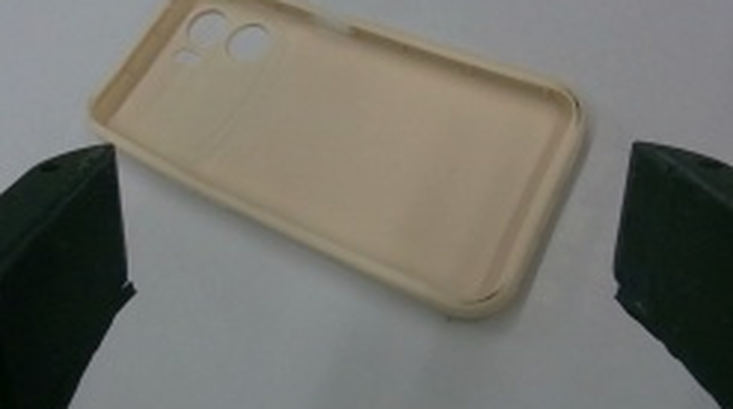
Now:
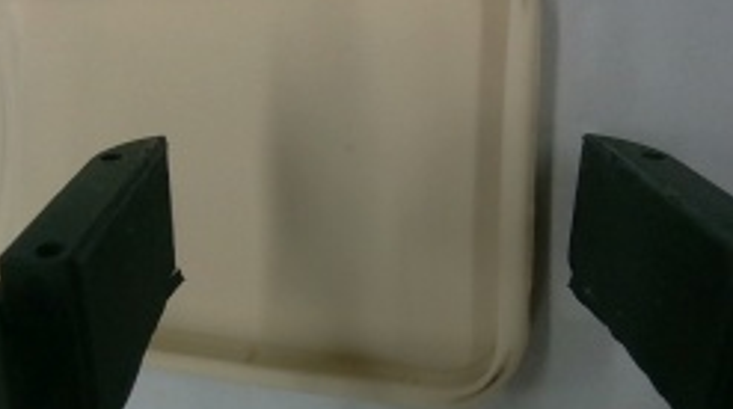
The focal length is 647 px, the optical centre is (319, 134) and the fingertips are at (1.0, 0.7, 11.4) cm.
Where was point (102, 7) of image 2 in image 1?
[343, 54]
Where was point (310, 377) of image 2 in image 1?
[369, 262]
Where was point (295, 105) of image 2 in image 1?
[429, 141]
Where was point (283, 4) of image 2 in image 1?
[447, 90]
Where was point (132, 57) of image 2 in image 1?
[346, 85]
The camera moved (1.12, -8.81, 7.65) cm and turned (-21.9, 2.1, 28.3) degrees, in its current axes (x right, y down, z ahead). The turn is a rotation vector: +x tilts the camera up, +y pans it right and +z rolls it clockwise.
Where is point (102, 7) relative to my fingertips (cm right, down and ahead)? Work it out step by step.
Match in image 1: (343, 54)
Lens distortion: small
With the camera's turn undone = (343, 54) rotated by (21.9, -2.1, -28.3) degrees = (209, -209)
Disparity in y = -209 − 7 = -216 px
Pixels from centre = -209 − 134 = -343 px
Depth = (focal length × move down − pixels from centre × move ahead) / disparity = (647 × (-8.81) − (-343) × 7.65) / (-216) = (-5700.07 − (-2623.95)) / (-216) = -3076.12 / (-216) = 14.2 cm
Right of the camera = (x − centre x) × depth / focal length = (102 − 319) × 14.2 / 647 = -4.8 cm
Down from the camera = (y − centre y) × depth / focal length = (7 − 134) × 14.2 / 647 = -2.8 cm
Offset = (right, down, depth) − fingertips = (-4.8, -2.8, 14.2) − (1.0, 0.7, 11.4) = (-5.8, -3.5, 2.8) cm
Between the fingers? no
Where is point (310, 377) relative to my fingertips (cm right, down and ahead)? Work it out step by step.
Match in image 1: (369, 262)
Lens distortion: small
With the camera's turn undone = (369, 262) rotated by (21.9, -2.1, -28.3) degrees = (340, -12)
Disparity in y = -12 − 377 = -389 px
Pixels from centre = -12 − 134 = -146 px
Depth = (focal length × move down − pixels from centre × move ahead) / disparity = (647 × (-8.81) − (-146) × 7.65) / (-389) = (-5700.07 − (-1116.9)) / (-389) = -4583.17 / (-389) = 11.8 cm
Right of the camera = (x − centre x) × depth / focal length = (310 − 319) × 11.8 / 647 = -0.2 cm
Down from the camera = (y − centre y) × depth / focal length = (377 − 134) × 11.8 / 647 = 4.4 cm
Offset = (right, down, depth) − fingertips = (-0.2, 4.4, 11.8) − (1.0, 0.7, 11.4) = (-1.2, 3.7, 0.4) cm
Between the fingers? no
